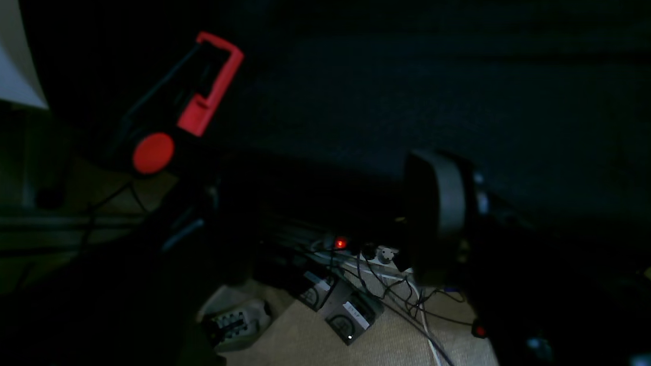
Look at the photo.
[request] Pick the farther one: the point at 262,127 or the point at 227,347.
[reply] the point at 227,347
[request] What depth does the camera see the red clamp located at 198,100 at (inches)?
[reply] 7.2 inches
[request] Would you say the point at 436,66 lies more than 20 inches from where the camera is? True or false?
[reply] false
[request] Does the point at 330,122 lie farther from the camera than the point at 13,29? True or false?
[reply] false
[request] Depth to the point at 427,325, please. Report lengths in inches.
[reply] 32.0 inches
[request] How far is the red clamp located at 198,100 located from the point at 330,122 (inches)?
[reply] 2.9 inches
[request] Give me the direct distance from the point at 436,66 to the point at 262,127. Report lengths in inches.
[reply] 4.0 inches
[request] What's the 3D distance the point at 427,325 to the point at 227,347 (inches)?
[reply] 22.4 inches
